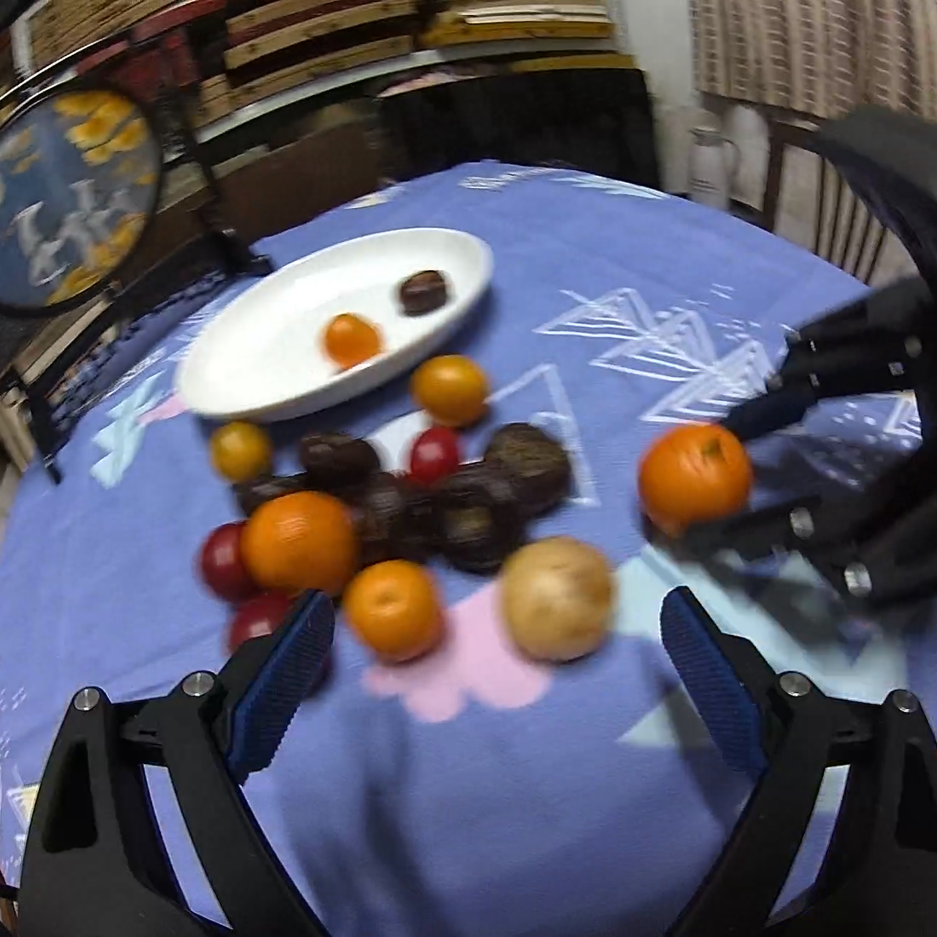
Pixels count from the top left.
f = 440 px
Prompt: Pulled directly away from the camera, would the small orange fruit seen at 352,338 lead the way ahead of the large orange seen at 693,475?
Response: yes

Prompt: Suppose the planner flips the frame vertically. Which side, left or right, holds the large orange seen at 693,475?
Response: right

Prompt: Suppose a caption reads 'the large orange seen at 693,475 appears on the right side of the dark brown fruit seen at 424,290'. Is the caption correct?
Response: yes

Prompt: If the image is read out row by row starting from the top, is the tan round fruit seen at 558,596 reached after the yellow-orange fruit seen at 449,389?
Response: yes

